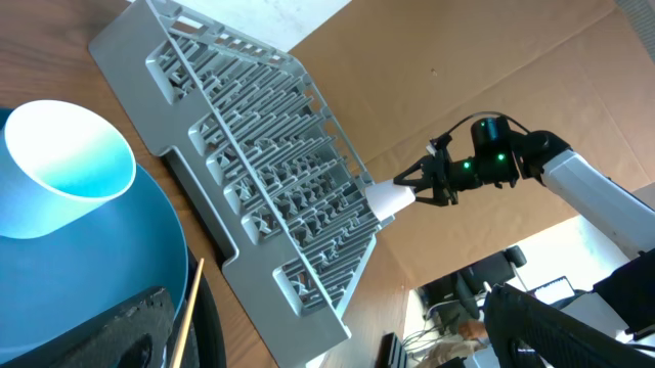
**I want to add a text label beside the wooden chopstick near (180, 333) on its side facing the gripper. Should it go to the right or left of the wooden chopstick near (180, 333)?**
right

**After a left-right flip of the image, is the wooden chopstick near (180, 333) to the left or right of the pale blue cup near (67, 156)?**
left

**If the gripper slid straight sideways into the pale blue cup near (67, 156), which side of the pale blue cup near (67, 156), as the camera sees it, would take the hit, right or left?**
right

